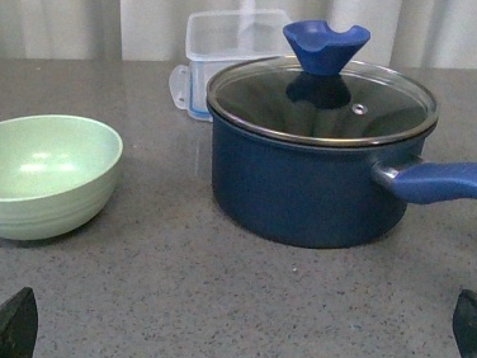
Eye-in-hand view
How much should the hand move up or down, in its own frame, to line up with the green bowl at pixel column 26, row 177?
5.4 inches down
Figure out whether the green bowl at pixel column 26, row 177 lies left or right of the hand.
Left
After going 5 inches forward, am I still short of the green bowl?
Yes
